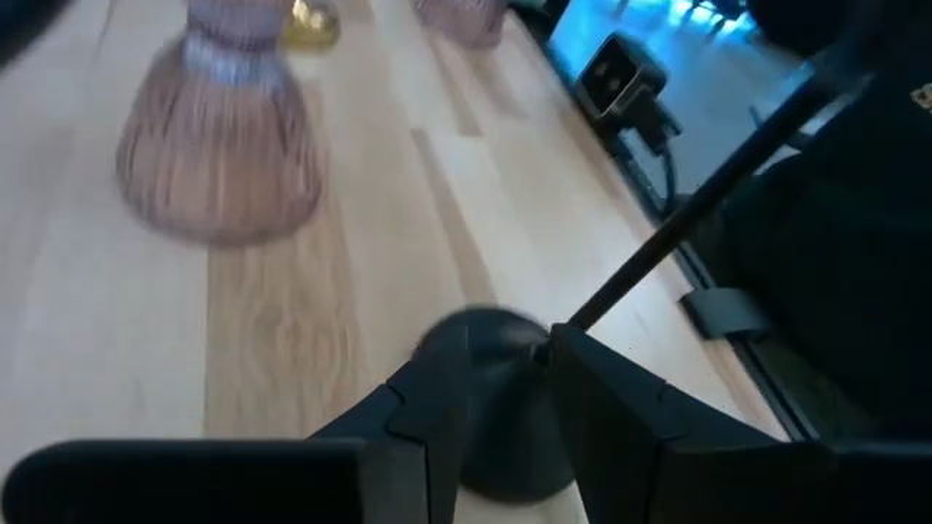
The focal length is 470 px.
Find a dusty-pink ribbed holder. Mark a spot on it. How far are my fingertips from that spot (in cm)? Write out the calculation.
Where the fingertips would meet: at (512, 349), depth ≈ 11.0 cm
Dusty-pink ribbed holder: at (468, 21), depth ≈ 34.0 cm
Forward = object depth - fingertip depth = 34.0 - 11.0 = 23.0 cm
Right of the fingertips ≈ -1.1 cm
Down from the fingertips ≈ -19.7 cm
Distance = sqrt(forward^2 + right^2 + down^2) = sqrt(23.0^2 + (-1.1)^2 + (-19.7)^2) = 30.3 cm
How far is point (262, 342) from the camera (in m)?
0.148
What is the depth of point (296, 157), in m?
0.173
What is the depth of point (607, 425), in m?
0.073
